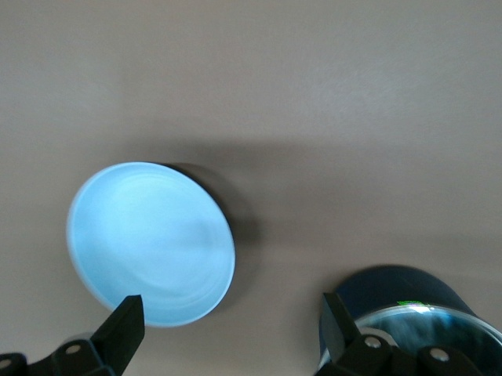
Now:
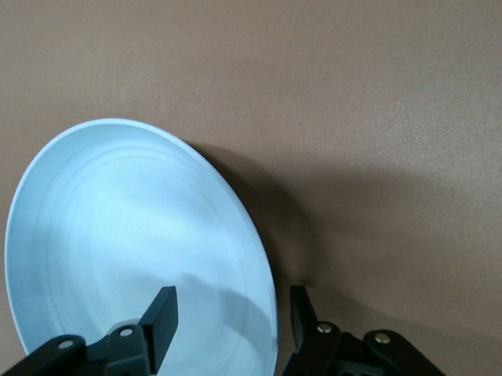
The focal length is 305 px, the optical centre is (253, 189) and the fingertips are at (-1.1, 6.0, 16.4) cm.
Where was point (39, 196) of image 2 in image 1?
[84, 222]
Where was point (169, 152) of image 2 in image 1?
[164, 173]
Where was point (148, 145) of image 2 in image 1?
[151, 171]
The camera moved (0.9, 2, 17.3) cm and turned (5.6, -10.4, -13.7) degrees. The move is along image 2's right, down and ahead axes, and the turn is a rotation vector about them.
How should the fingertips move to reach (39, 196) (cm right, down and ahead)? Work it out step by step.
In image 1: (84, 222)
Lens distortion: small
Corrected for the turn = (84, 222) rotated by (-5.6, 10.4, 13.7) degrees = (143, 216)
Shift in x = 143 - 39 = 104 px
Pixels from centre = 143 - 253 = -110 px
Depth = (focal length * move right - pixels from centre * move ahead) / shift = (305 * 0.9 - (-110) * 17.3) / 104 = (274.5 - (-1903)) / 104 = 2177.5 / 104 = 20.9 cm
Right of the camera = (x - centre x) * depth / focal length = (39 - 253) * 20.9 / 305 = -14.7 cm
Down from the camera = (y - centre y) * depth / focal length = (196 - 189) * 20.9 / 305 = 0.5 cm
From the fingertips = (right, down, depth) - fingertips = (-14.7, 0.5, 20.9) - (-1.1, 6.0, 16.4) = (-13.6, -5.5, 4.5) cm
Between the fingers? no
